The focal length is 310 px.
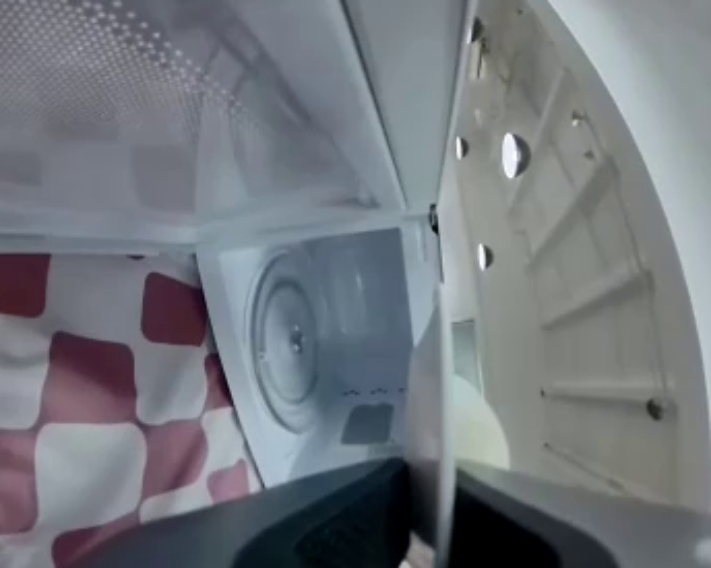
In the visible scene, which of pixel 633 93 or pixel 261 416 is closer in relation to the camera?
pixel 261 416

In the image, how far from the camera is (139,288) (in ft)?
0.842

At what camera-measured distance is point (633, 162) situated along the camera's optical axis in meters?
1.201

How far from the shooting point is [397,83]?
0.252 ft

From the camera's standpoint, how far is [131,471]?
0.204 meters

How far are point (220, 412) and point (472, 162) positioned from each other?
6.149m

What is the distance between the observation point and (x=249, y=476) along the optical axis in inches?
13.68

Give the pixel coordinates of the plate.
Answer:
[441,395]

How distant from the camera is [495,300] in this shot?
535.5 centimetres

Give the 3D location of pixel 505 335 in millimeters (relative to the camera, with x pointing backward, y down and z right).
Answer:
(-5252, 944, 2744)

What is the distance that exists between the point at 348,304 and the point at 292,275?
13.6cm

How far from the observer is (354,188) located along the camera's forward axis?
0.177 metres

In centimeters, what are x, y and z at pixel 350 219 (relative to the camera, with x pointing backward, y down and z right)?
(-24.4, -5.0, -0.5)

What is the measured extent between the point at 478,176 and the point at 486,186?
25.2 cm

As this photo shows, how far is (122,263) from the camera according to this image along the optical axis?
0.242 m

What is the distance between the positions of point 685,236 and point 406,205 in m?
1.677

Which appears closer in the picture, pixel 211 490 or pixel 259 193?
pixel 259 193
